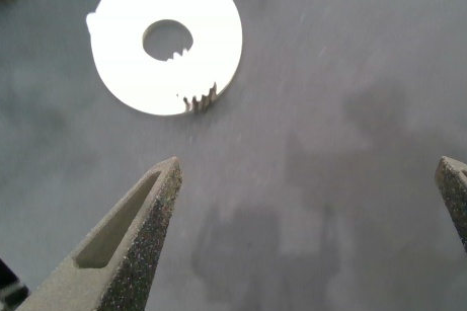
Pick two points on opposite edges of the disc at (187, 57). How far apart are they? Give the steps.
Physical span: about 13.7 cm
Edges: (93, 57), (240, 57)
Span in the image = 240 - 93 = 147 px
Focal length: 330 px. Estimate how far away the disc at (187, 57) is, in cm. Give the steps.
Depth = focal length * physical span / span in the image = 330 * 13.7 / 147 = 30.8 cm
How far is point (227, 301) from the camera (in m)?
0.300
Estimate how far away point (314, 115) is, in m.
0.317
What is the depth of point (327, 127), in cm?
31.7
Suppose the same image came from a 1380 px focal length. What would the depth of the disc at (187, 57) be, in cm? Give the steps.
Depth = focal length * physical span / span in the image = 1380 * 13.7 / 147 = 128.6 cm
